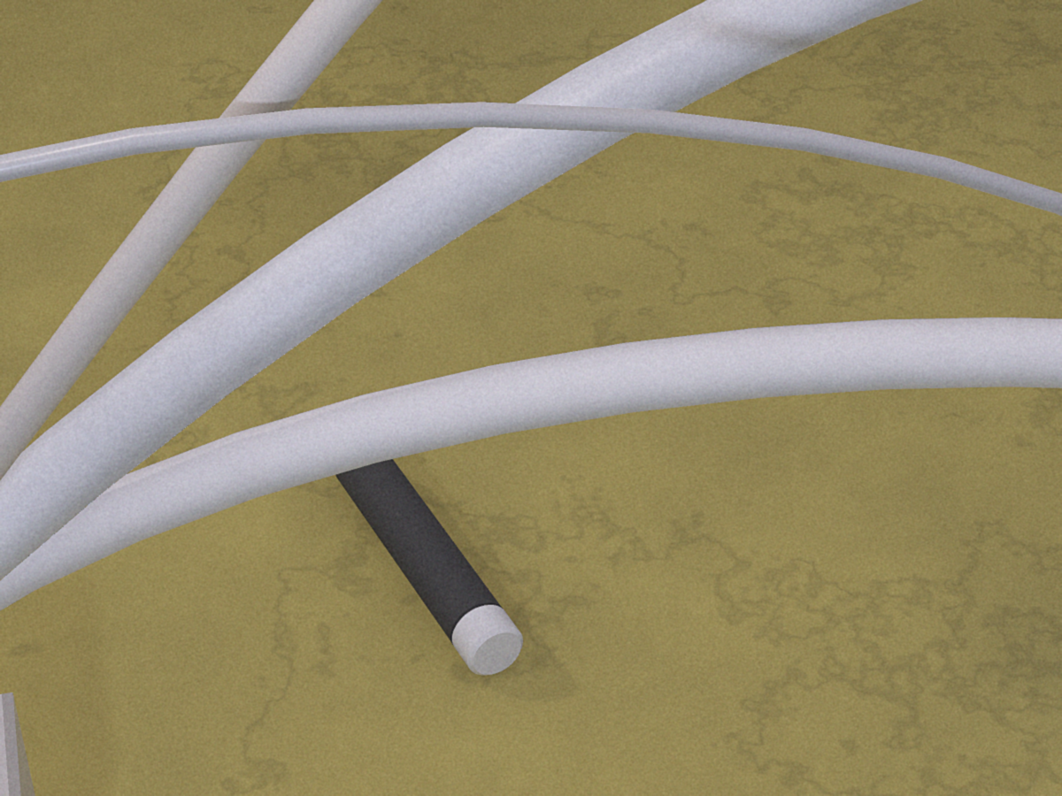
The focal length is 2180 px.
**Question:** Compute the depth of the spot at [499, 608] in camera coordinates.
**Answer:** 496 mm

**Question:** Where along the depth axis is the marker at [434, 567], counting from the camera?
**Answer:** 505 mm

**Question:** Is the spot at [128, 492] nearer than 180 mm to the camera or not?
**Answer:** no

**Question:** How far away from the viewer does the spot at [42, 507] sit?
**Answer:** 358 mm

**Question:** Need the farther of the spot at [696, 781] and the spot at [150, 56] from the camera.
**Answer:** the spot at [150, 56]

**Question:** Check whether the distance from the camera to the spot at [705, 326] exceeds 300 mm.
**Answer:** yes

